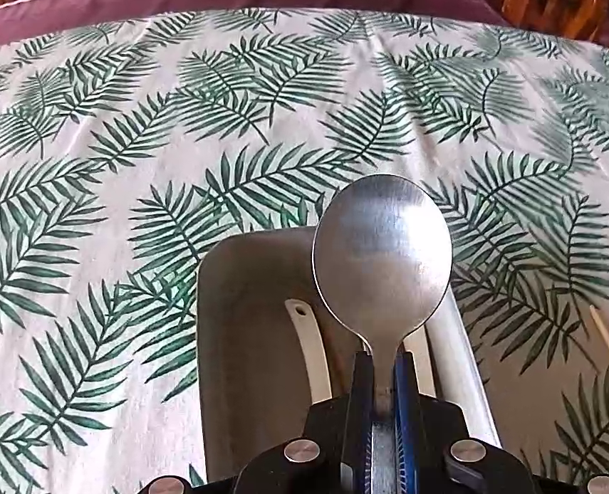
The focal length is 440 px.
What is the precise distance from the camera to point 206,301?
0.209 metres

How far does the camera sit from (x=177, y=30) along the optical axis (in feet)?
1.576

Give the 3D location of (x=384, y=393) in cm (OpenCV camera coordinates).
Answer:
(2.1, 4.0, 11.3)

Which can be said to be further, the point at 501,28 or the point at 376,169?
the point at 501,28

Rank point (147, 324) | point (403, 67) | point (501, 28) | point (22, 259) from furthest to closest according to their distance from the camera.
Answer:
point (501, 28) > point (403, 67) > point (22, 259) > point (147, 324)

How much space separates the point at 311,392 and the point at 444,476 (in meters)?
0.157

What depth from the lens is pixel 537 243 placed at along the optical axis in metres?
0.297

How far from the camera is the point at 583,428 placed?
0.210 meters

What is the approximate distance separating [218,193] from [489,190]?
0.212 metres

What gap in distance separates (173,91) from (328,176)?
18.9 centimetres

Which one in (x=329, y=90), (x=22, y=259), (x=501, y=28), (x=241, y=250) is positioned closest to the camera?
(x=241, y=250)

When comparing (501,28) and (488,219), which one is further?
(501,28)

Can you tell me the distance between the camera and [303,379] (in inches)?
9.07

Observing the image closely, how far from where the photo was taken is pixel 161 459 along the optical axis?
0.663 ft

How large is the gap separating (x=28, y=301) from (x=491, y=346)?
304 mm

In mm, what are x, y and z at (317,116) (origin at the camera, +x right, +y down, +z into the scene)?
(9, -114, 374)

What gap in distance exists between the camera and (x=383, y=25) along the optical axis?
50.7 centimetres

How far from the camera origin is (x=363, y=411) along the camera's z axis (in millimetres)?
93

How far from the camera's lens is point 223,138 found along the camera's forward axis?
0.353 m

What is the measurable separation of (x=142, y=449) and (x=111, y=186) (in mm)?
198

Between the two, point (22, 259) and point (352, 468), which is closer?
point (352, 468)

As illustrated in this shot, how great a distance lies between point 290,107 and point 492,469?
36.0cm

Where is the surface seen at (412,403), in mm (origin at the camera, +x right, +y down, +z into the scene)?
(24, 36, 93)
